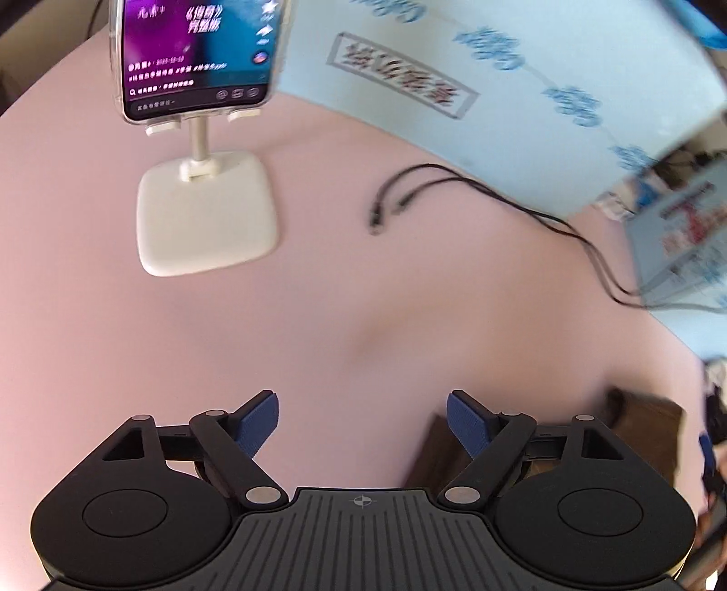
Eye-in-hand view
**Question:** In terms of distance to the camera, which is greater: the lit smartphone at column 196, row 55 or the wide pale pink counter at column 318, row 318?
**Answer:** the wide pale pink counter

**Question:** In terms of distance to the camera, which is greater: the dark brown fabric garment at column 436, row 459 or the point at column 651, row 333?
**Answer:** the point at column 651, row 333

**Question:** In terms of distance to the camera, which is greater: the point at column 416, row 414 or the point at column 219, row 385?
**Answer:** the point at column 416, row 414

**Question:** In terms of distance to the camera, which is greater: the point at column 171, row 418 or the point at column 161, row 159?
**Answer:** the point at column 161, row 159

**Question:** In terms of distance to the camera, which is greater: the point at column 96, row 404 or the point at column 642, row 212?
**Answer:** the point at column 642, row 212

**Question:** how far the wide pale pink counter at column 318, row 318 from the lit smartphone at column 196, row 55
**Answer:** 162 mm

